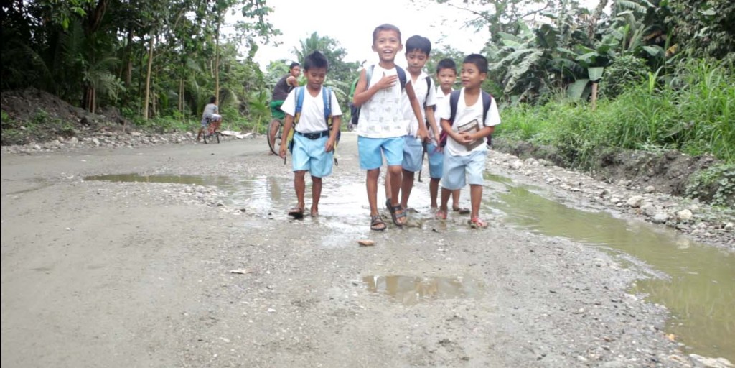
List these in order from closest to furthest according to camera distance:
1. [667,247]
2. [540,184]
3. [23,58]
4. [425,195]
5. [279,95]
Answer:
[667,247] → [425,195] → [540,184] → [279,95] → [23,58]

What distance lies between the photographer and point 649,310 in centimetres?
317

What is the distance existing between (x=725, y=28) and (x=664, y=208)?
591cm

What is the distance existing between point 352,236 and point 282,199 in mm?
1899

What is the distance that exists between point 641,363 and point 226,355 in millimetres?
1755

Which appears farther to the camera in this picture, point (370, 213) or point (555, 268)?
point (370, 213)

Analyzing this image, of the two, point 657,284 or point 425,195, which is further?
point 425,195

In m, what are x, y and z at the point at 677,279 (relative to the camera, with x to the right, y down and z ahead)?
(1.98, 0.61, 3.80)

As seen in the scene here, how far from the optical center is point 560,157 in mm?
10711

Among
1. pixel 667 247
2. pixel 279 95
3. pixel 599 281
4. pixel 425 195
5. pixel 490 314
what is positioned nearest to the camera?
pixel 490 314

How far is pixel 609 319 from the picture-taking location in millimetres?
3014

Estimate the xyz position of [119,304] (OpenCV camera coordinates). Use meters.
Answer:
(-1.22, 0.59, 2.93)

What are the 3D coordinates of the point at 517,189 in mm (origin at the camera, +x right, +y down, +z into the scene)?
(1975, 71, 7852)

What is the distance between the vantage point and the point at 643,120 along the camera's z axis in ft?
29.1

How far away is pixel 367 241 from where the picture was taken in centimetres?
439

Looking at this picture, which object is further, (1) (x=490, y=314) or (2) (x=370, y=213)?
(2) (x=370, y=213)

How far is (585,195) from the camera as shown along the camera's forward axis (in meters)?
7.45

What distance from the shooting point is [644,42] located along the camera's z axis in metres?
16.6

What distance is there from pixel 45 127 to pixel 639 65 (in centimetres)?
1377

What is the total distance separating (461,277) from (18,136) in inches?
415

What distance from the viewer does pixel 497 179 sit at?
29.3 feet

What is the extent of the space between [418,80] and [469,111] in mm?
535

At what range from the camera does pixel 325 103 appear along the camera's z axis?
5.20m
